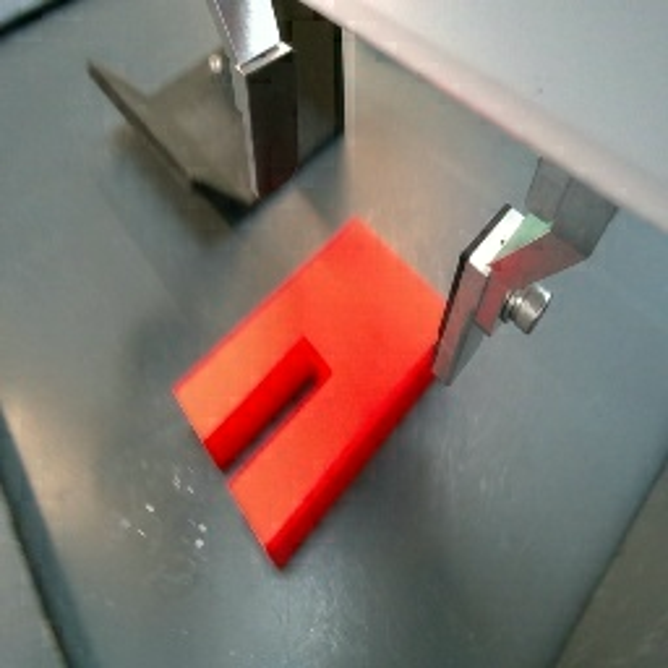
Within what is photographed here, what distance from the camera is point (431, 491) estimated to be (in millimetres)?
161

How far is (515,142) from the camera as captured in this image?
0.804ft

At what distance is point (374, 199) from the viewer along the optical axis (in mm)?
233

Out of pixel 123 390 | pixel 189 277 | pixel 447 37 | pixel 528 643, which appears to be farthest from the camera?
pixel 189 277

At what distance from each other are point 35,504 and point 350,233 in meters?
0.163

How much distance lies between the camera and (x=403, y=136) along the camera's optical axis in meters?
0.255

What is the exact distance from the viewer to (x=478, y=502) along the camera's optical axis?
15.8 cm

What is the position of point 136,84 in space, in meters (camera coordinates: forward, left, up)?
(0.303, 0.141, 0.141)

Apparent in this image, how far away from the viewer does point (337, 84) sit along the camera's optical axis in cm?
23.8

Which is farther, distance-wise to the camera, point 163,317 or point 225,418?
point 163,317

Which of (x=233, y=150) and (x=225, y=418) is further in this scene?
(x=233, y=150)

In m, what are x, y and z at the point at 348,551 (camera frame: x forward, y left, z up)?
(0.154, -0.008, -0.061)

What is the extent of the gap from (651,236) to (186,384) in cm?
23.3

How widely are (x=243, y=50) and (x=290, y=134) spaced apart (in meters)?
0.030

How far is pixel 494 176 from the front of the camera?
0.234 metres

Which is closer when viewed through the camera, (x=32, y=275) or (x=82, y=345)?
(x=82, y=345)

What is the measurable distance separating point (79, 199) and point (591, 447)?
292 millimetres

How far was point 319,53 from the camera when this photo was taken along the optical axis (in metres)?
0.233

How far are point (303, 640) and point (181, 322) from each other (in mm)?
125

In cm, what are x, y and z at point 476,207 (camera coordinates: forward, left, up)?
(22.5, -8.3, 5.4)

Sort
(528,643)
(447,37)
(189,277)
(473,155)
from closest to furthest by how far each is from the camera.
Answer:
1. (447,37)
2. (528,643)
3. (189,277)
4. (473,155)

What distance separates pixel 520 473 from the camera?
0.530ft

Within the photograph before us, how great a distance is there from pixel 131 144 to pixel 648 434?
1.017 ft
